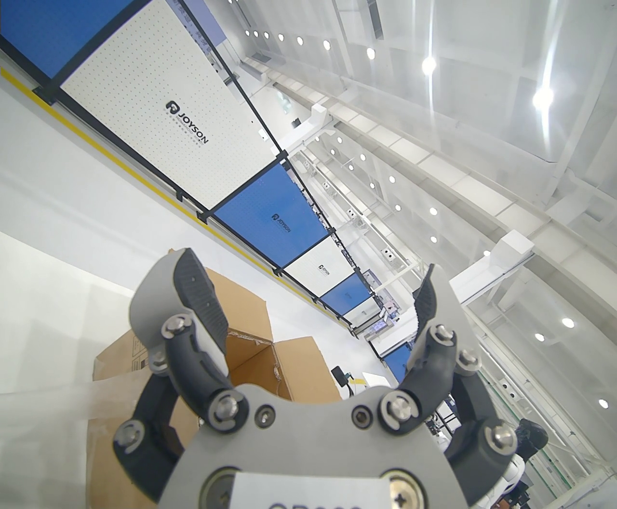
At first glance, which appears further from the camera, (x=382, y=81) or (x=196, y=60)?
(x=382, y=81)

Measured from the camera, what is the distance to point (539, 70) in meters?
3.242

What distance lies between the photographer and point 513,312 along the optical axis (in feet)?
20.788

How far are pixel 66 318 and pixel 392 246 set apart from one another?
7921mm

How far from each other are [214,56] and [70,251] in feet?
5.452

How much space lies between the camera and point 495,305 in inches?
272.05

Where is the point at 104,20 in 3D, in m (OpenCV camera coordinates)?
(-1.432, -1.593, 1.359)

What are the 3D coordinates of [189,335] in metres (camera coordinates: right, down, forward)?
(-0.041, 0.027, 0.075)

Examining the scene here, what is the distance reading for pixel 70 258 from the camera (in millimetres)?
1033

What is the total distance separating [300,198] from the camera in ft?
9.310

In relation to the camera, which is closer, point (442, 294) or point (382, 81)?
point (442, 294)

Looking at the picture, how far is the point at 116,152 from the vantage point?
182.0 cm

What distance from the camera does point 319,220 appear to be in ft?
10.546

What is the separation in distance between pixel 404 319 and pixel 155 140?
640.9 centimetres

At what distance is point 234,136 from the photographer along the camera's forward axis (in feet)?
6.781

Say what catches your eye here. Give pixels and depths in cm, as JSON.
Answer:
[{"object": "box", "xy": [294, 366], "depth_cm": 55.1}]

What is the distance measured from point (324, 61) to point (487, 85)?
5.156m

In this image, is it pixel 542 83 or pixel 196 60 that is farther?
pixel 542 83
